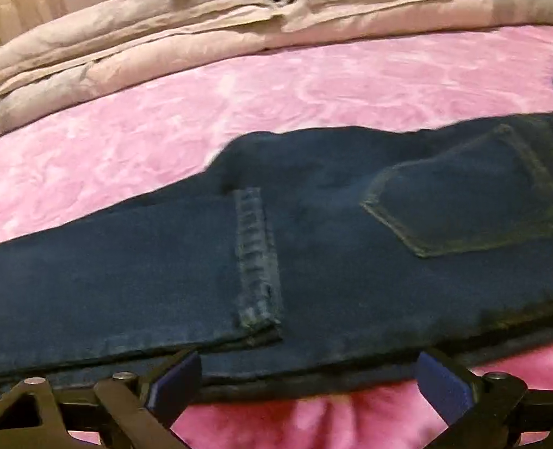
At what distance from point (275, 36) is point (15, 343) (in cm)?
66.4

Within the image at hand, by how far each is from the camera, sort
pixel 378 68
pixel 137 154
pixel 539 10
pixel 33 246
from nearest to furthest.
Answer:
pixel 33 246, pixel 137 154, pixel 378 68, pixel 539 10

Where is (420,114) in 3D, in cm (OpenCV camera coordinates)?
(15.8, -12.5, 42.3)

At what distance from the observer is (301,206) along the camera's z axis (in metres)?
0.290

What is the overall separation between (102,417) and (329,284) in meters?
0.168

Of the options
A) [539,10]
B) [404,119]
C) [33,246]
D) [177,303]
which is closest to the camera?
[177,303]

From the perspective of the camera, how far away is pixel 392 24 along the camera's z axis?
705mm

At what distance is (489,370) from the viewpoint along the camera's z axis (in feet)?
0.586

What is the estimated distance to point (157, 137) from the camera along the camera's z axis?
512 millimetres

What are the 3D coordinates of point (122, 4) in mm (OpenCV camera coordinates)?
(-331, -468, 725)

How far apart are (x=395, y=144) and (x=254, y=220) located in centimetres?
14.4

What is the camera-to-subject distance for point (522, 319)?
17.6 cm

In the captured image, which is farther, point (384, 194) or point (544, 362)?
point (384, 194)

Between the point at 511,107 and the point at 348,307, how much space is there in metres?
0.369

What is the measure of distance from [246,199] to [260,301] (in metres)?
0.095

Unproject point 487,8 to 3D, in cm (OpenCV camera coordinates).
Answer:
(43.3, -47.1, 69.0)

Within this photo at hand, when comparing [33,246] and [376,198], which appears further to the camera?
[33,246]

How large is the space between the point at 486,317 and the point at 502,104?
1.161 ft

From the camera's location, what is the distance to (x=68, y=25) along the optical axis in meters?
0.726

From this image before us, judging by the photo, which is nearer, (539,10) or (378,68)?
(378,68)

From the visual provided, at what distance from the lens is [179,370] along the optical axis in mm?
105

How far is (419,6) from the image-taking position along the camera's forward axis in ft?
2.254

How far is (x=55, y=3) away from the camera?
159.4 centimetres
